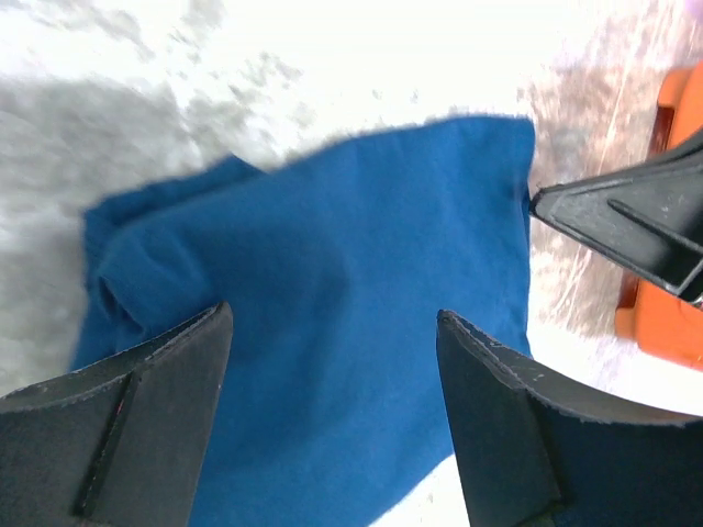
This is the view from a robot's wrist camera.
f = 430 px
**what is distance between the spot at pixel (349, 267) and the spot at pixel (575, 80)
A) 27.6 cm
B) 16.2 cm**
A) 27.6 cm

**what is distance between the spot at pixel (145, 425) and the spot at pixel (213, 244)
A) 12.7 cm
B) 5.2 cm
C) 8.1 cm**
C) 8.1 cm

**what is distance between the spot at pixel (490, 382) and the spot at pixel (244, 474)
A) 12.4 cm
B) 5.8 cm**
A) 12.4 cm

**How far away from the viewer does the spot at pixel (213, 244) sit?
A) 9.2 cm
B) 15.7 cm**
B) 15.7 cm

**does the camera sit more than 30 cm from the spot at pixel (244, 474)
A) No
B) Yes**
A) No

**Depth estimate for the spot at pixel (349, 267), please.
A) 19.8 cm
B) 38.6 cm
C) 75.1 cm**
A) 19.8 cm

